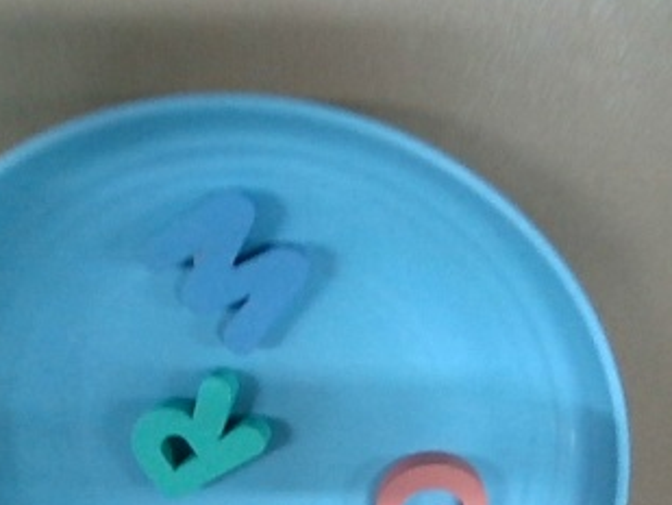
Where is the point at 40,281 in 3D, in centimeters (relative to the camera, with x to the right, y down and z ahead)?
(-7.5, 0.8, 22.1)

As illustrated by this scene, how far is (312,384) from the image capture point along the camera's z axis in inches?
8.98

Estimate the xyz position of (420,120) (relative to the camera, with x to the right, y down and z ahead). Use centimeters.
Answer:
(2.2, -3.3, 21.6)

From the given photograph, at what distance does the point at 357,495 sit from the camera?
0.235 metres

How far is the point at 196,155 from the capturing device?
0.208 meters

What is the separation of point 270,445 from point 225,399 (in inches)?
0.84

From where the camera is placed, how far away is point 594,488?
8.41 inches

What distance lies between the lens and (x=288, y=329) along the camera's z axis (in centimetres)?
22.5

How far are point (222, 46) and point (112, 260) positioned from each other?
0.061 m

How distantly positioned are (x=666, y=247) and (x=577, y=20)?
63 millimetres

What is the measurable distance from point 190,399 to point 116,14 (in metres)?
0.100

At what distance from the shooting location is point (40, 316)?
0.225 m

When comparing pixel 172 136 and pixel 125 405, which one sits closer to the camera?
pixel 172 136

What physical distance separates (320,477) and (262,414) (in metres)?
0.025

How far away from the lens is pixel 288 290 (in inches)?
8.67

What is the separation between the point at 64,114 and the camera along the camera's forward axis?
22.1 cm

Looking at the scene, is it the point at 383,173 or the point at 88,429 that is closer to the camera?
the point at 383,173

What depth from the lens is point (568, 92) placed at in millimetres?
212

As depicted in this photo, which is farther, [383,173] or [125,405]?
[125,405]

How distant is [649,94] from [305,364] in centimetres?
11.3

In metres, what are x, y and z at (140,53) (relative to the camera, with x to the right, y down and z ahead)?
(-0.048, -0.049, 0.217)
